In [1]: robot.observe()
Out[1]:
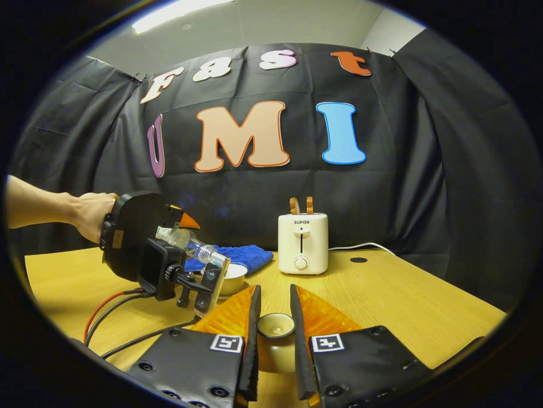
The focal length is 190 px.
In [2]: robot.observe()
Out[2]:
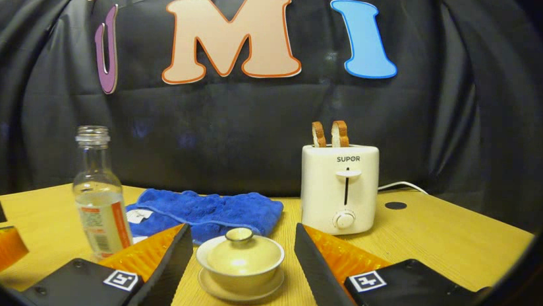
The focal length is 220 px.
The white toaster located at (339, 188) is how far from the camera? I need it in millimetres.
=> 314 mm
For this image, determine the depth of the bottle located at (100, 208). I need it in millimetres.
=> 160 mm
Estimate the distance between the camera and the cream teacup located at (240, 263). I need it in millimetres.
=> 171 mm
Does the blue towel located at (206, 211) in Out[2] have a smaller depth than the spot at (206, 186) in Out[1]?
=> Yes
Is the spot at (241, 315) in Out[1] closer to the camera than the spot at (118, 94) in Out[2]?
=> Yes
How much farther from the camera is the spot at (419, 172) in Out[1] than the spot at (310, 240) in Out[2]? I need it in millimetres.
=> 375 mm
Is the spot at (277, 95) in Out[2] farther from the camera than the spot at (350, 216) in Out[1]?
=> No
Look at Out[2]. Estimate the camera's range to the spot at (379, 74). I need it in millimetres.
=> 488 mm
